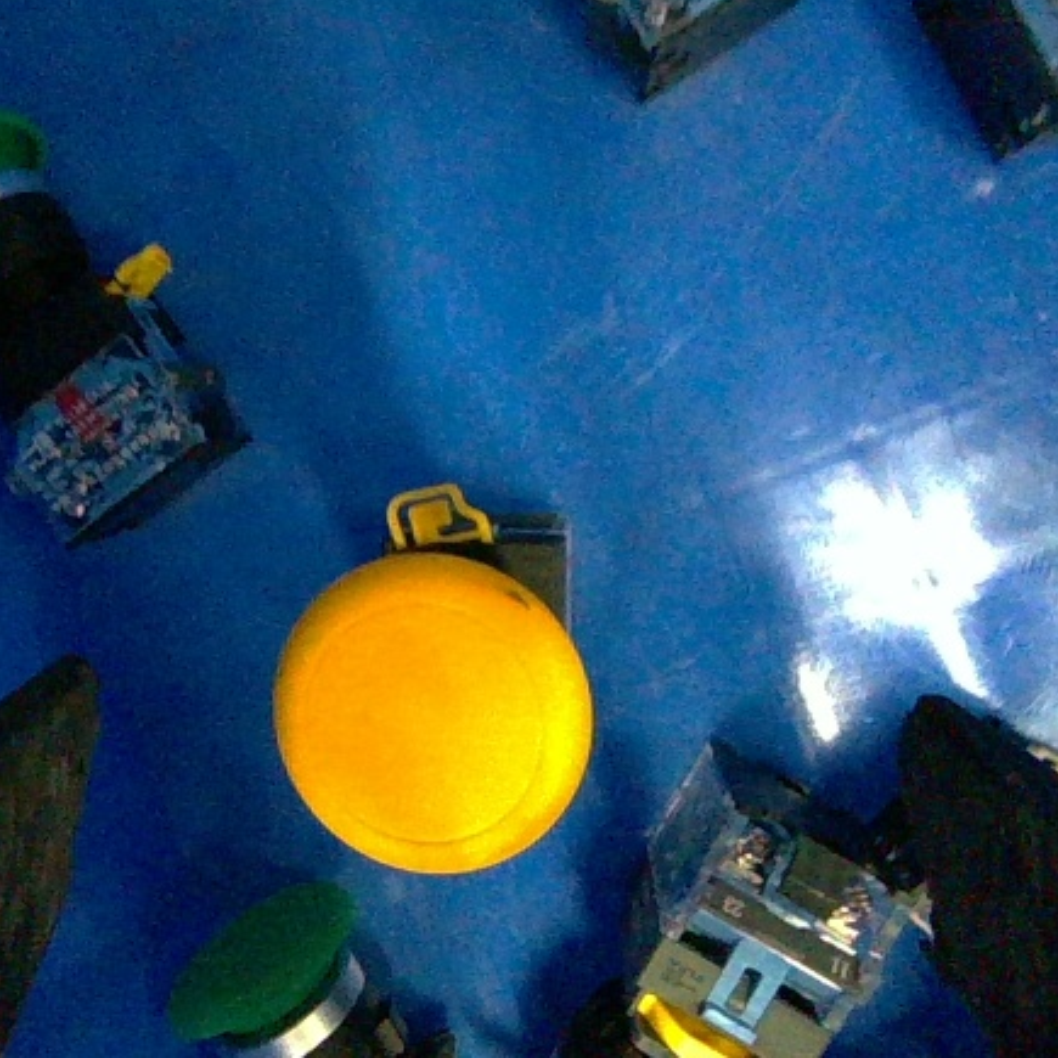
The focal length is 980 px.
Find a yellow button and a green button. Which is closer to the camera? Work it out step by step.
Yellow button: at (434, 711), depth ≈ 10.8 cm
Green button: at (266, 957), depth ≈ 17.2 cm
Compare the depths: 10.8 < 17.2
Answer: yellow button
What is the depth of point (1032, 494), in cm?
16.4
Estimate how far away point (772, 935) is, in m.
0.141
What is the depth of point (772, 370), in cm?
17.1
